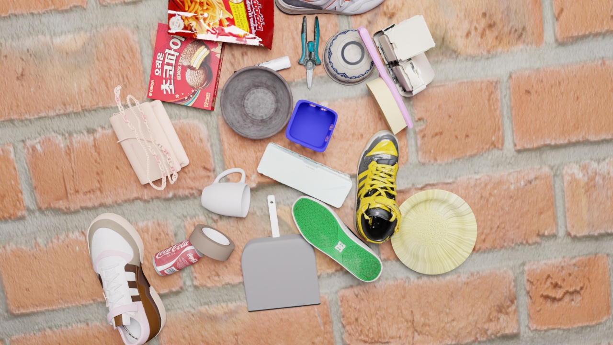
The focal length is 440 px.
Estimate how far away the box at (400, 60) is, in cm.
84.1
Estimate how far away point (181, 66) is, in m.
0.894
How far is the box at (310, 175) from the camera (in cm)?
93.2
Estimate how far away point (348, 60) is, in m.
0.871
